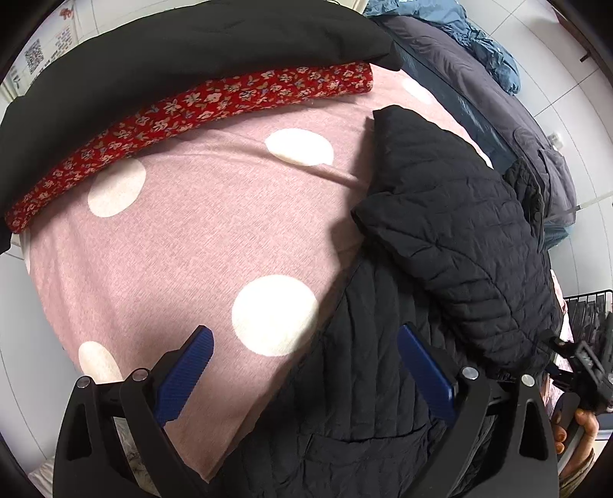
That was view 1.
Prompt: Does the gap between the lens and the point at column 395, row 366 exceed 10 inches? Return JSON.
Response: {"value": false}

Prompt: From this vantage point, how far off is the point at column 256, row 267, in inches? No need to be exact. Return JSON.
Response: {"value_in": 8}

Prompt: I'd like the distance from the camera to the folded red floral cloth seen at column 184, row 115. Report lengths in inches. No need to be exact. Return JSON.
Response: {"value_in": 7}

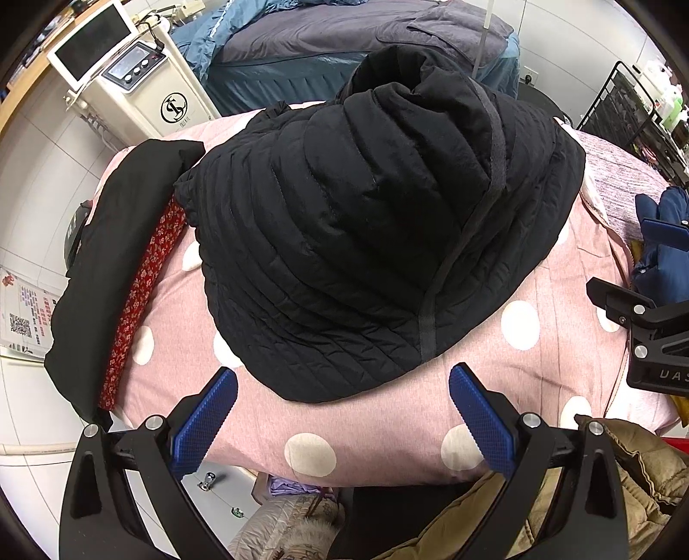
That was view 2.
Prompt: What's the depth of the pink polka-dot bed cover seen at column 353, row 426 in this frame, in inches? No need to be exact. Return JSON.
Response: {"value_in": 9}

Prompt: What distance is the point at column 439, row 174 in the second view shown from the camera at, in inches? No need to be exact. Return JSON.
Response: {"value_in": 4}

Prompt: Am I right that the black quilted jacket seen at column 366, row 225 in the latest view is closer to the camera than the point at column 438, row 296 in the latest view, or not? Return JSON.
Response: {"value": true}

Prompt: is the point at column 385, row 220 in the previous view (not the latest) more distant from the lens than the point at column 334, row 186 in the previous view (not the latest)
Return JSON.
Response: {"value": false}

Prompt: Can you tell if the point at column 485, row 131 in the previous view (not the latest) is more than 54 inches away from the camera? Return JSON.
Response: {"value": false}

